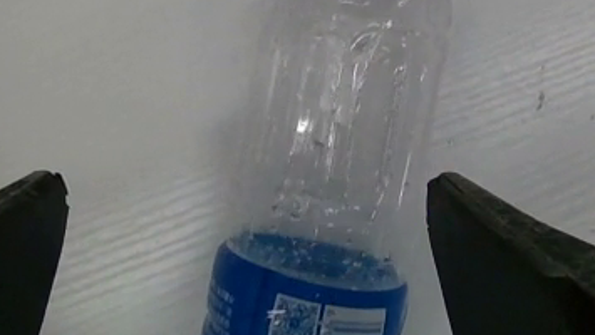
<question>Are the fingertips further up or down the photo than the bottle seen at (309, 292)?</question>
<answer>The fingertips are further up in the photo.</answer>
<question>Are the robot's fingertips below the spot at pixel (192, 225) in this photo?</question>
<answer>No.</answer>
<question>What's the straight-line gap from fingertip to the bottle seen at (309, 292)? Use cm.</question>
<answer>The gap between the jaw tips and the bottle seen at (309, 292) is about 5.2 cm.</answer>
